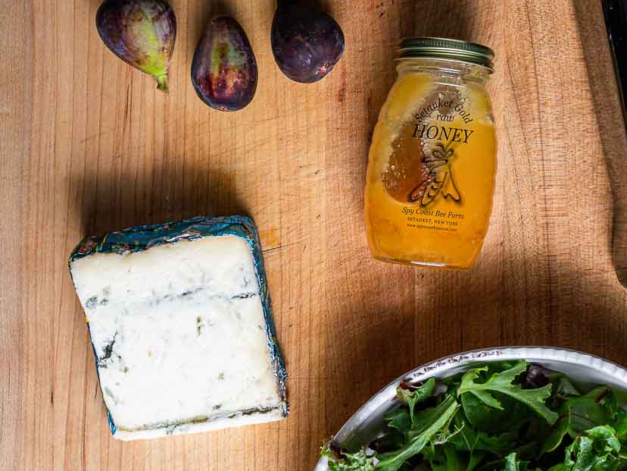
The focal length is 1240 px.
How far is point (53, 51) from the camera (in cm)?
64.9
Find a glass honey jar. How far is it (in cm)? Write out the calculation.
Pixel: (432, 156)
Edges: (420, 263), (445, 38)
Apparent size = sqrt((445 - 420)**2 + (263 - 38)**2) = 226 px
Physical size ~ 11.3 cm
Depth = focal length * physical size / apparent size = 1240 * 11.3 / 226 = 62.0 cm
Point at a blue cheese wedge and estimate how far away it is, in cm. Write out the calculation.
Pixel: (182, 328)
Edges: (136, 228), (225, 426)
Apparent size = sqrt((225 - 136)**2 + (426 - 228)**2) = 217 px
Physical size ~ 11.0 cm
Depth = focal length * physical size / apparent size = 1240 * 11.0 / 217 = 62.9 cm
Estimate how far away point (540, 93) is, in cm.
65.3
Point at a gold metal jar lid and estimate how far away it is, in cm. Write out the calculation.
Pixel: (447, 51)
Edges: (400, 45), (494, 56)
Apparent size = sqrt((494 - 400)**2 + (56 - 45)**2) = 95 px
Physical size ~ 4.7 cm
Depth = focal length * physical size / apparent size = 1240 * 4.7 / 95 = 61.3 cm
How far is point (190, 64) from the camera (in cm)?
64.7
